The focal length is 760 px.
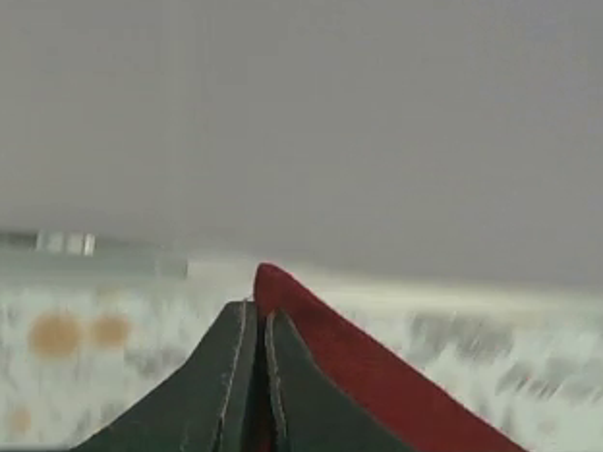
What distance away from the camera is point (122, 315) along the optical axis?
0.570 metres

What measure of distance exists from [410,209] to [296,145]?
4.25 inches

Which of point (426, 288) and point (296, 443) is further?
point (426, 288)

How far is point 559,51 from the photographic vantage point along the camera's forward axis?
44.0cm

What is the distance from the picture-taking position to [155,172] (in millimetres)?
535

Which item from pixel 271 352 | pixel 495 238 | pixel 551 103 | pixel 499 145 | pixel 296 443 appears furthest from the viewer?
pixel 495 238

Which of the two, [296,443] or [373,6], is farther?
[373,6]

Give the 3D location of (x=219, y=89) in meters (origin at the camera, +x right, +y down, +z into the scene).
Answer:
(-0.051, -0.084, 0.468)

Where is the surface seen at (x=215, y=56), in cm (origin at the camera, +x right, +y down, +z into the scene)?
(-5.1, -10.0, 44.7)

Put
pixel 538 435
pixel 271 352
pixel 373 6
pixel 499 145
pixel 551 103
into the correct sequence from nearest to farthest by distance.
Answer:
1. pixel 271 352
2. pixel 373 6
3. pixel 551 103
4. pixel 499 145
5. pixel 538 435

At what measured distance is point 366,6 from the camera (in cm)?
41.7

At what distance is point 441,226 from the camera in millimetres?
581

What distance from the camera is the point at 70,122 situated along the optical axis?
1.616 feet

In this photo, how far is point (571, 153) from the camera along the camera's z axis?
51.1 cm

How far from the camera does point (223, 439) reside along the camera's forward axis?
8.2 centimetres

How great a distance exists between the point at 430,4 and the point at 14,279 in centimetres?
37.2

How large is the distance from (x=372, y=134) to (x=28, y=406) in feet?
0.994

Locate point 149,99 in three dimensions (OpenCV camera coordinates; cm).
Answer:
(-9.6, -8.0, 47.5)

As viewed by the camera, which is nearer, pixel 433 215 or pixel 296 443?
pixel 296 443

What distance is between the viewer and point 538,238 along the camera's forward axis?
589 mm

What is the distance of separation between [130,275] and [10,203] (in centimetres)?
10.6

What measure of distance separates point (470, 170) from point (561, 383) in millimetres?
184

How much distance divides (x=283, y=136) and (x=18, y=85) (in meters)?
0.171
